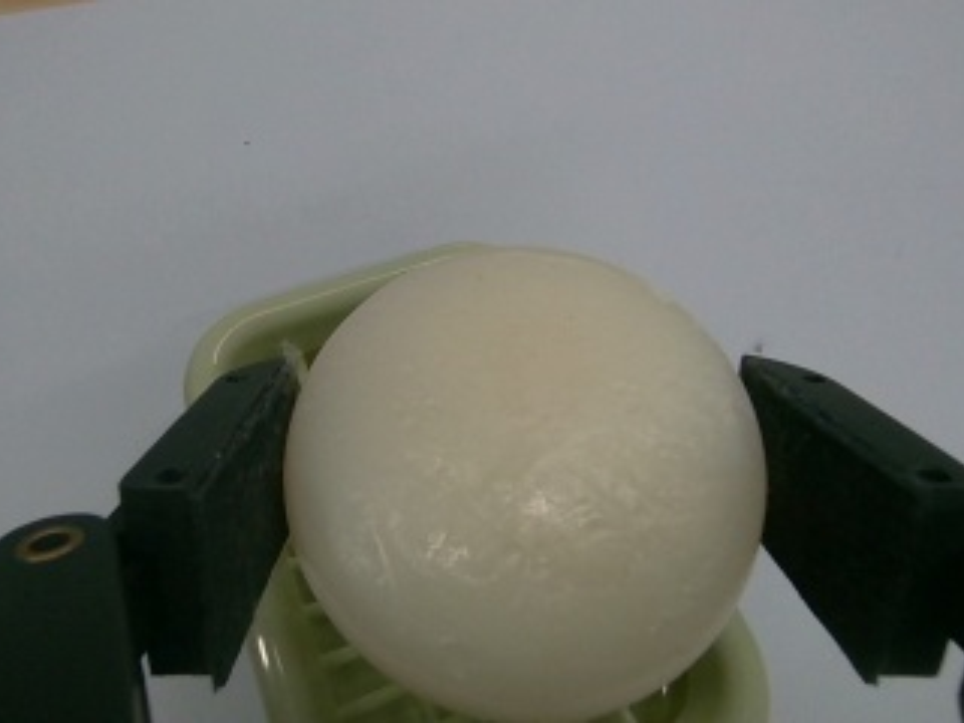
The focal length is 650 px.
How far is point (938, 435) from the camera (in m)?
0.173
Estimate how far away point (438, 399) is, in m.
0.078
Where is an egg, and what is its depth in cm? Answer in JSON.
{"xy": [528, 459], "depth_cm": 7.3}
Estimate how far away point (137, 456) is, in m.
0.159
